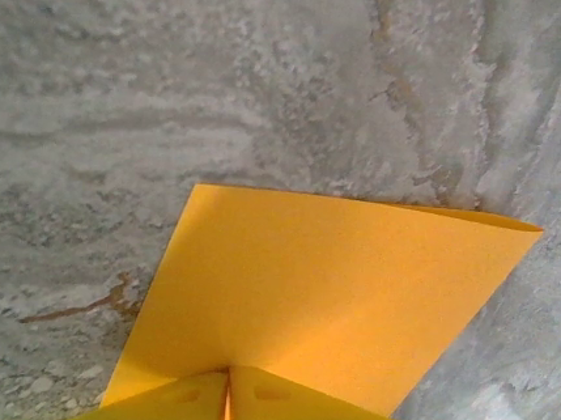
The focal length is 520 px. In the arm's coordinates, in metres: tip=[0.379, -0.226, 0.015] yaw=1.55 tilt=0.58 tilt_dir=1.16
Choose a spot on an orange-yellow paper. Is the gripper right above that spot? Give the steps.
Orange-yellow paper: pixel (340, 296)
Where the gripper would land: (219, 392)
Offset right in the picture ≈ 0.025 m
Offset up in the picture ≈ 0.013 m
Picture right, in the arm's axes = (cos(yaw), sin(yaw)) = (cos(1.55), sin(1.55)) = (0.021, 1.000)
Picture up, in the arm's axes = (-sin(yaw), cos(yaw)) = (-1.000, 0.021)
Move = offset right × picture right + offset up × picture up = 0.025 × (0.021, 1.000) + 0.013 × (-1.000, 0.021) = (-0.012, 0.025) m
Goal = tip + move = (0.379, -0.226) + (-0.012, 0.025) = (0.367, -0.201) m
Distance to move = √((-0.012)² + 0.025²) = 0.028 m
Lined up (within 0.02 m)? 0.028 ≥ 0.02, so no
